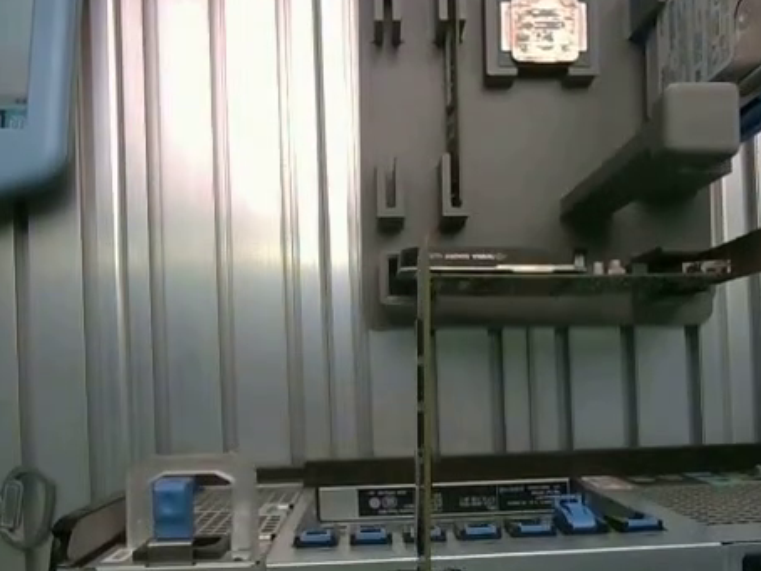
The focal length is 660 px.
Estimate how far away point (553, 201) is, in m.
0.39
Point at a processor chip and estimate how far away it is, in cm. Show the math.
Location: (548, 15)
Edges: (510, 25), (585, 25)
Apparent span = 585 - 510 = 75 px
Actual span: about 4.4 cm
Distance from the camera = focal length * actual span / apparent span = 660 * 4.4 / 75 = 38.7 cm
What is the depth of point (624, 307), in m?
0.39
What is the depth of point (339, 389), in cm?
38.9
